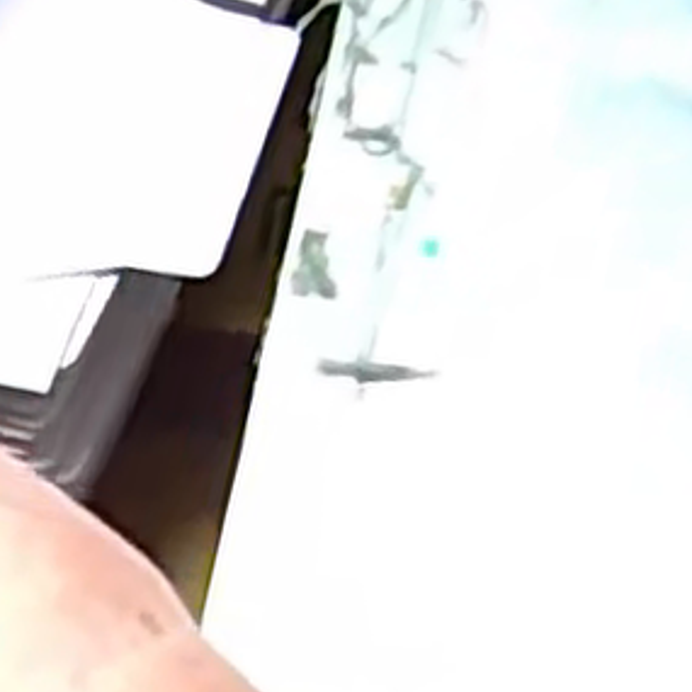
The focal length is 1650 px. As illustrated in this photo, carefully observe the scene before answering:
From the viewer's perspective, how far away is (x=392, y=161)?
47.3 centimetres

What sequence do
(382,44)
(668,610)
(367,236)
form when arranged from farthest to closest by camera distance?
(382,44)
(367,236)
(668,610)

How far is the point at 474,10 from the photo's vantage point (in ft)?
1.678

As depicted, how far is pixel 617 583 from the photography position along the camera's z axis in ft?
1.305

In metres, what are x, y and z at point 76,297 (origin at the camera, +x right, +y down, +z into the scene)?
(-0.082, -0.015, 0.507)

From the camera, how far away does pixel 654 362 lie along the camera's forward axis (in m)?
0.430

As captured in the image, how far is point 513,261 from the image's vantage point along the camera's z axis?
450mm

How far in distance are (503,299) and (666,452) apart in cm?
6.1

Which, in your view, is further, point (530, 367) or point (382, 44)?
point (382, 44)

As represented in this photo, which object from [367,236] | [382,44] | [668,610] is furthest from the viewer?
[382,44]

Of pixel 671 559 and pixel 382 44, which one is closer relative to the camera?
pixel 671 559

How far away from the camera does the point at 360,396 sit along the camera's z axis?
0.427 metres

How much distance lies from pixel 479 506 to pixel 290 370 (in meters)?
0.060

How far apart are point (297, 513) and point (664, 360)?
0.103 m

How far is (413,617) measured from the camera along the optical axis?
398mm

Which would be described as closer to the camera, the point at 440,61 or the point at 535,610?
the point at 535,610

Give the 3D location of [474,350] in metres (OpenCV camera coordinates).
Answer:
(0.034, 0.001, 0.434)

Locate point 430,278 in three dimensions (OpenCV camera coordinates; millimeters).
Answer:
(23, -19, 451)

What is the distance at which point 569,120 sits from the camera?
478mm

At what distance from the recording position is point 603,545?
40.4cm

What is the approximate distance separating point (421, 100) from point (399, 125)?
0.013 metres

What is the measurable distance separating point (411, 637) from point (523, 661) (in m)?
0.027

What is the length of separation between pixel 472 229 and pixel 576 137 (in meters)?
0.045
